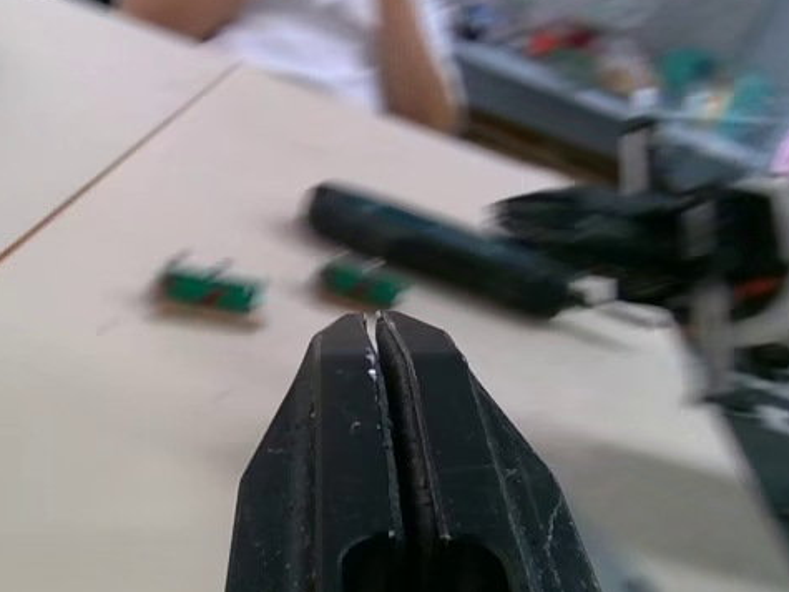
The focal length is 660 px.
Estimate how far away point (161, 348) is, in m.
0.280
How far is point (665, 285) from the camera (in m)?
0.277
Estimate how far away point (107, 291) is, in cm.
29.9
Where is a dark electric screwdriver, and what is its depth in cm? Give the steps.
Location: (543, 283)
Endpoints: (312, 199), (590, 303)
Apparent size = sqrt((590 - 312)^2 + (303 - 199)^2) = 297 px
Real size: about 18.7 cm
Depth = focal length * real size / apparent size = 660 * 18.7 / 297 = 41.6 cm
